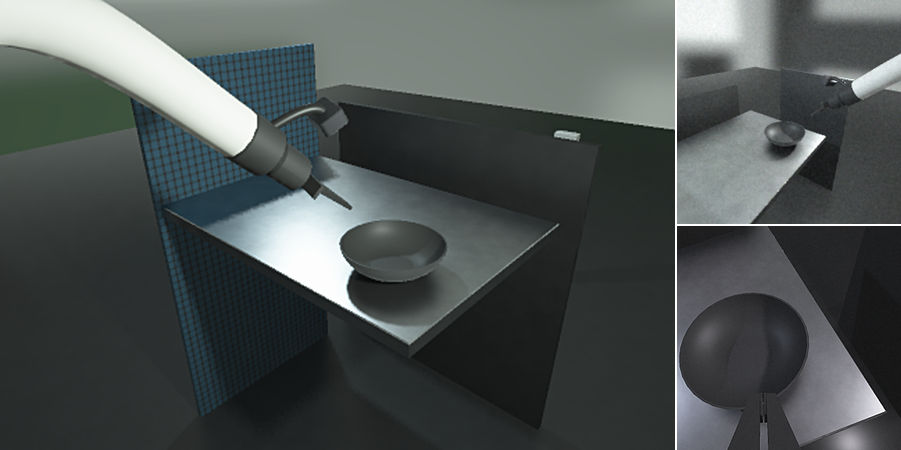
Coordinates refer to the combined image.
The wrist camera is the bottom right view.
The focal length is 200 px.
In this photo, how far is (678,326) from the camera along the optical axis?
383 millimetres

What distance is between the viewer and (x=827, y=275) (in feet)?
4.78

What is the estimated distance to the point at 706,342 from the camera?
0.34 meters

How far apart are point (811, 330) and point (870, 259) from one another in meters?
0.55

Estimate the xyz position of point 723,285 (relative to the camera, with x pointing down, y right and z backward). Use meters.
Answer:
(-0.117, -0.147, -0.435)

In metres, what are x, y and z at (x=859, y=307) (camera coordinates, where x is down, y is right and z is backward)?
(-0.139, 0.312, -0.958)

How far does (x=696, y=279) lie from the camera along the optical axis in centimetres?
45.0

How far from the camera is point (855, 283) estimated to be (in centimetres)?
91.7

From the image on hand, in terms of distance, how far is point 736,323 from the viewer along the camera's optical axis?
364 millimetres

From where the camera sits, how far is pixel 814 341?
13.92 inches

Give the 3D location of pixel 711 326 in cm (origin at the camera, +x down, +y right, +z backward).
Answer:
(-2.1, -13.9, -34.6)

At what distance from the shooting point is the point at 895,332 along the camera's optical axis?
79.6 centimetres

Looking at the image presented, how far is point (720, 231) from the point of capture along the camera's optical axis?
64.7 centimetres
